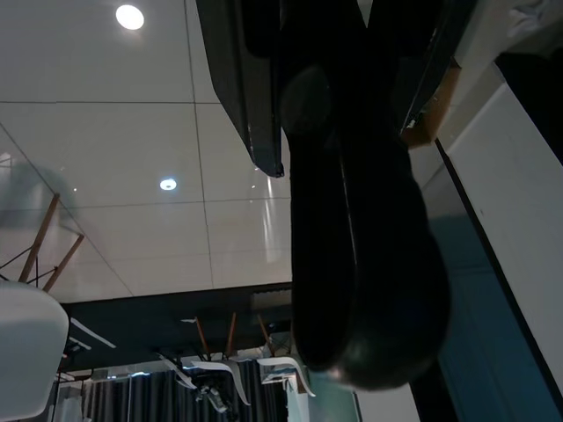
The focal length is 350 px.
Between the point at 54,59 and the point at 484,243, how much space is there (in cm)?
138.6

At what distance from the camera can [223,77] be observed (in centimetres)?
6.9

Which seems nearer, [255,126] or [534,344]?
[255,126]

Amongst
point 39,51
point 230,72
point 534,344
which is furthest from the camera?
point 534,344

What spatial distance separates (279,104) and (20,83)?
1.12m

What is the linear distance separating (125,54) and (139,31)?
0.07m

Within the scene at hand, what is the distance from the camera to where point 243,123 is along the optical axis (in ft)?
0.25

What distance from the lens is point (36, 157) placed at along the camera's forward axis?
44.03 inches

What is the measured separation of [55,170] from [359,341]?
1.39 m

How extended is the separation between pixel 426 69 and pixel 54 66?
42.23 inches

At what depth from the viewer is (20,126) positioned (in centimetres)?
100.6

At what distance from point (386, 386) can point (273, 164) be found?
66 mm

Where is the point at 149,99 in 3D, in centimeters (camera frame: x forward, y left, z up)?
(100.0, 38.4, 33.3)

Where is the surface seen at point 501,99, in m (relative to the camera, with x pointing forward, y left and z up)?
(1.073, -0.671, 0.357)

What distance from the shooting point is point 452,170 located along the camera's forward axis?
130.0 cm

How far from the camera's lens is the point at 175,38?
87.3 cm

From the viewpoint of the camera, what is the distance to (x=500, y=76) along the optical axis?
106.4 centimetres

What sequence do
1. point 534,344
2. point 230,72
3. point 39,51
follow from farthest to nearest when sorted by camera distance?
point 534,344
point 39,51
point 230,72

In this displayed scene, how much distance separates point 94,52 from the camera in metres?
0.87

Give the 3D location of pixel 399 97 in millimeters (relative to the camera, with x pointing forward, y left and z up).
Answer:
(74, -25, 25)

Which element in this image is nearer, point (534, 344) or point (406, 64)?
point (406, 64)

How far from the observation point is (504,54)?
106.1 centimetres

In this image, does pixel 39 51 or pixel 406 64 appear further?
pixel 39 51
